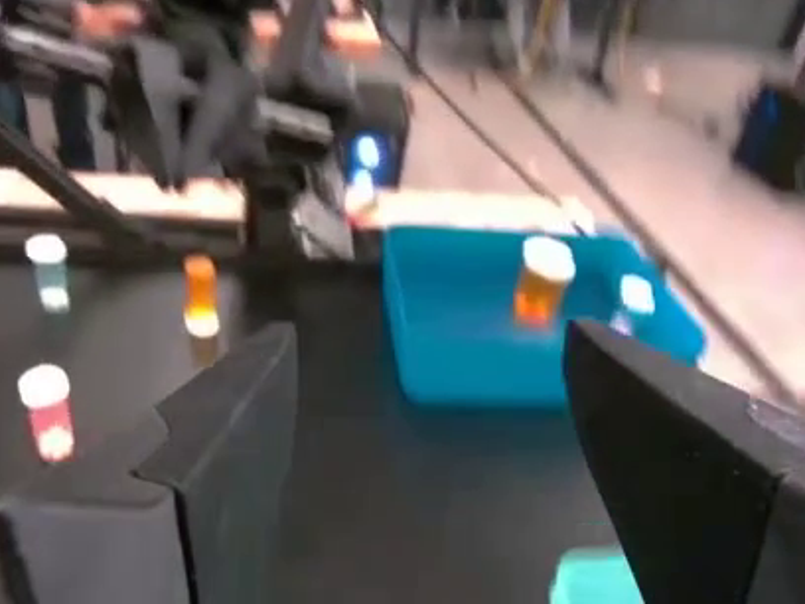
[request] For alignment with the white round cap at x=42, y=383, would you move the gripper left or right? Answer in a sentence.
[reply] To line up with the white round cap at x=42, y=383, the gripper must shift left.
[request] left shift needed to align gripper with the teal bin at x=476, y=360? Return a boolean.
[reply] False
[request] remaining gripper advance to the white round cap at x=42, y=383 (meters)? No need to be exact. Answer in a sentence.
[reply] The gripper's remaining advance to be level with the white round cap at x=42, y=383 is 0.25m.
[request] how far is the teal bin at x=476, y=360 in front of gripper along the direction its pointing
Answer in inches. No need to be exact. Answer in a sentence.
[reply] Projected onto the approach axis, the distance from the fingertips to the teal bin at x=476, y=360 comes to 13in.
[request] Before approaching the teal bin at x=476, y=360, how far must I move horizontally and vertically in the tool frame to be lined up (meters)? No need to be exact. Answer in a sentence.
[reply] The alignment correction needed for the teal bin at x=476, y=360 in gripper coordinates is 0.06m right and 0.20m down.
